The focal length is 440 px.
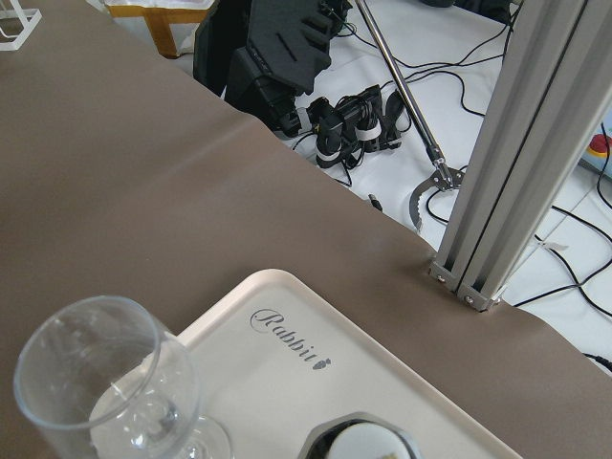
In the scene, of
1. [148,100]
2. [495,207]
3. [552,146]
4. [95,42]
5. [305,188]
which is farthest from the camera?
[95,42]

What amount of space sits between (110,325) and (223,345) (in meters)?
0.199

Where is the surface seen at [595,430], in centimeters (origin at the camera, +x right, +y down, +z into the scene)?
(23.3, 16.4, 35.5)

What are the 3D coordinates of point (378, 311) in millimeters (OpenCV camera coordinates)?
(69, 81, 430)

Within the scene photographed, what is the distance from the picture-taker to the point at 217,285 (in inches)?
17.92

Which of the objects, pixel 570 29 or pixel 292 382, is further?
pixel 292 382

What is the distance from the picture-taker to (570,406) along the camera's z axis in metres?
0.367

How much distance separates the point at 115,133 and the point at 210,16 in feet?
0.886

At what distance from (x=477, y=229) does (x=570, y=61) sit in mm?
155

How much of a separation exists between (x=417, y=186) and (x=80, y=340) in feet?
1.798

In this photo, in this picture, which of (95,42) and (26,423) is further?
(95,42)

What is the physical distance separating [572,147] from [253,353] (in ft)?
0.982

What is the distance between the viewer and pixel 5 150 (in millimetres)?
603

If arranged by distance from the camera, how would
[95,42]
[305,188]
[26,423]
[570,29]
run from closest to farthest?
[570,29] → [26,423] → [305,188] → [95,42]

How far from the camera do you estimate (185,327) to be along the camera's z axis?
0.426 metres

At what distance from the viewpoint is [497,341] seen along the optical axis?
0.405m

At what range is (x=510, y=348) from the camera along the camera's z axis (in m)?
0.401

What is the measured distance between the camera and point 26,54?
0.766 metres

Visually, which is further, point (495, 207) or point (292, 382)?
point (292, 382)

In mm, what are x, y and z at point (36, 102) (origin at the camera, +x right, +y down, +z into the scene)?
(-413, -192, 674)

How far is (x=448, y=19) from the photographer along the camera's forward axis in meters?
1.026

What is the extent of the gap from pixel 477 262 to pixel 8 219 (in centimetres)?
52.3

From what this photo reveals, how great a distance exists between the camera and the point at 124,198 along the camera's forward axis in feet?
1.766
